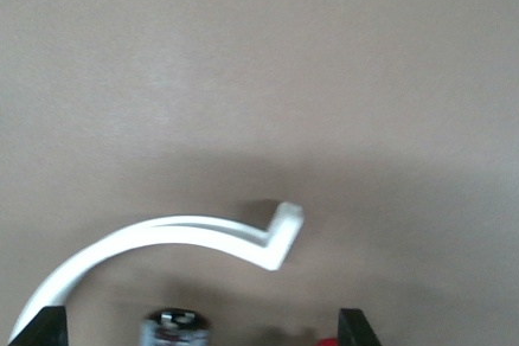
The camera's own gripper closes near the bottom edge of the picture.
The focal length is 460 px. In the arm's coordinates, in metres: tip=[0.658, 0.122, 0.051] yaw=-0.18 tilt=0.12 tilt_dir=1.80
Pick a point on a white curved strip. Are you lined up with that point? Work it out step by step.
White curved strip: at (263, 248)
Spot straight below the gripper: (215, 290)
Gap right in the picture: about 0.023 m
Gap up in the picture: about 0.025 m
Picture right, in the arm's axes = (cos(yaw), sin(yaw)) = (cos(-0.18), sin(-0.18)) = (0.984, -0.179)
Picture up, in the arm's axes = (-sin(yaw), cos(yaw)) = (0.179, 0.984)
Move = gap right * picture right + gap up * picture up = 0.023 * (0.984, -0.179) + 0.025 * (0.179, 0.984) = (0.027, 0.020) m
Goal = tip + move = (0.658, 0.122) + (0.027, 0.020) = (0.685, 0.142) m
Length of the move = sqrt(0.027^2 + 0.020^2) = 0.034 m
Lined up (within 0.02 m)? 0.034 >= 0.02, so no
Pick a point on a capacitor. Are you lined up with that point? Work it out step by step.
Capacitor: at (173, 332)
Spot straight below the gripper: (215, 290)
Gap right in the picture: about -0.016 m
Gap up in the picture: about -0.011 m
Picture right, in the arm's axes = (cos(yaw), sin(yaw)) = (cos(-0.18), sin(-0.18)) = (0.984, -0.179)
Picture up, in the arm's axes = (-sin(yaw), cos(yaw)) = (0.179, 0.984)
Move = gap right * picture right + gap up * picture up = -0.016 * (0.984, -0.179) + (-0.011) * (0.179, 0.984) = (-0.018, -0.008) m
Goal = tip + move = (0.658, 0.122) + (-0.018, -0.008) = (0.640, 0.114) m
Length of the move = sqrt((-0.018)^2 + (-0.008)^2) = 0.01970 m
Lined up (within 0.02 m)? 0.01970 < 0.02, so yes
